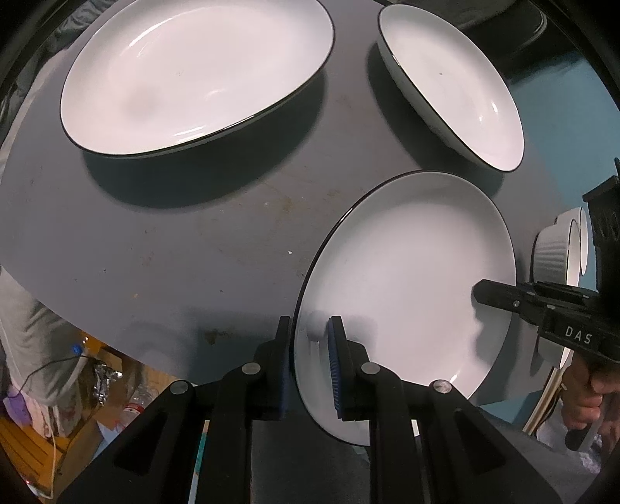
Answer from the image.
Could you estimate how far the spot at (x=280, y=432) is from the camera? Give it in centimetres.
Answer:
14.8 cm.
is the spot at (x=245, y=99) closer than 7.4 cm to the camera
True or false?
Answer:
False.
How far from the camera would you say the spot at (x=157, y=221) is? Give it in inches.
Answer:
4.7 in.
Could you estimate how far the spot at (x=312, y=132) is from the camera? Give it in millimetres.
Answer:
138 mm.
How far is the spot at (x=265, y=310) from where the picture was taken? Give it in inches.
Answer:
5.5 in.
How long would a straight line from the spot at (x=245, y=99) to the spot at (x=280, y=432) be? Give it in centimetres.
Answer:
22.6 cm.
